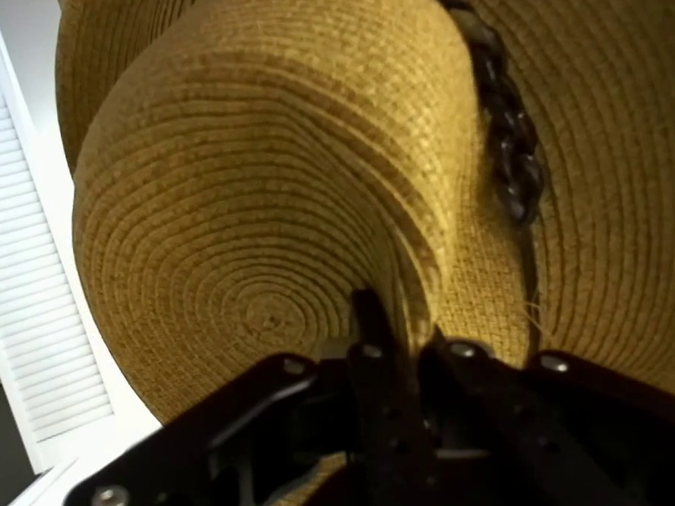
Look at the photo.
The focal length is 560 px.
Please tell me the depth of point (575,183) as seen from the camera. In cm, please. Return JSON.
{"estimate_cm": 18.3}
Kindly provide the distance between point (183,207) and point (575,183). In cm, please. Return JSON.
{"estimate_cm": 12.1}
By what amount is point (540,193) deeper than point (216,151)? In cm, please. Return JSON.
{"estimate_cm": 3.8}
Distance of point (27,85) from the lens? In cm, please. Return JSON.
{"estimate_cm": 156.9}
How distant is point (216,151) from point (540,193)? In cm, please. Return JSON.
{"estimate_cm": 10.4}
whether point (165,267) is farther from the viewer than point (283,380)
Return JSON.
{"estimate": true}
Give the depth of point (183,207) relative to the camera. In cm, please. Return JSON.
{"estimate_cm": 15.5}
Calculate the distance from point (27,85) to point (165,267). In cm, please. Return JSON.
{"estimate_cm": 171.8}
